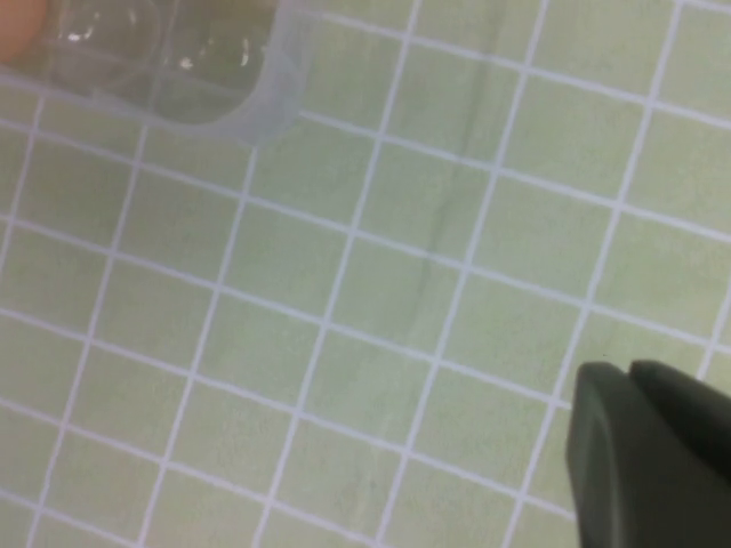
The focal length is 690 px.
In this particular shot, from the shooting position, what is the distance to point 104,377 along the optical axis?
0.310 meters

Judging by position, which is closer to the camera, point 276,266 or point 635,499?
point 635,499

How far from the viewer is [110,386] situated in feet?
1.017

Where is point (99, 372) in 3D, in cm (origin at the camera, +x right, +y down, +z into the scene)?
(-11.5, 4.1, 31.1)

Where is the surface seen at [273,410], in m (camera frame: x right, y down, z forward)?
(-0.036, 0.056, 0.298)

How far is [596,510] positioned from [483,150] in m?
0.197

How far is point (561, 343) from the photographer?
0.909 feet

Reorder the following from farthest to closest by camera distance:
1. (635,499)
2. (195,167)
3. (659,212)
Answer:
(195,167)
(659,212)
(635,499)

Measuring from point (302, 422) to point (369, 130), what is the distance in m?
0.127

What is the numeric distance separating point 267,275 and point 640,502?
0.236 meters

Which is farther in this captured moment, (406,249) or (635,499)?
(406,249)

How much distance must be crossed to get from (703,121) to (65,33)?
263 mm

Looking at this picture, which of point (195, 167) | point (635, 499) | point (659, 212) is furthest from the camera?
point (195, 167)

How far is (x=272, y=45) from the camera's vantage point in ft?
0.943

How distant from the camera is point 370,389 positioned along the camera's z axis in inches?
11.43

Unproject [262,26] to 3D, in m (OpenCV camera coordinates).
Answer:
(-0.039, -0.107, 0.290)

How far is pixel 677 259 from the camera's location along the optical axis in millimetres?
269

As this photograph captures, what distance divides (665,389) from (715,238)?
192 mm

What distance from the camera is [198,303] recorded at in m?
0.301

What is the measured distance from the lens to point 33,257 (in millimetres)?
309

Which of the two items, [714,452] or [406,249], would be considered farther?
[406,249]

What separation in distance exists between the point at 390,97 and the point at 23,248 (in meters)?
0.175

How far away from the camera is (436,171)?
283 millimetres
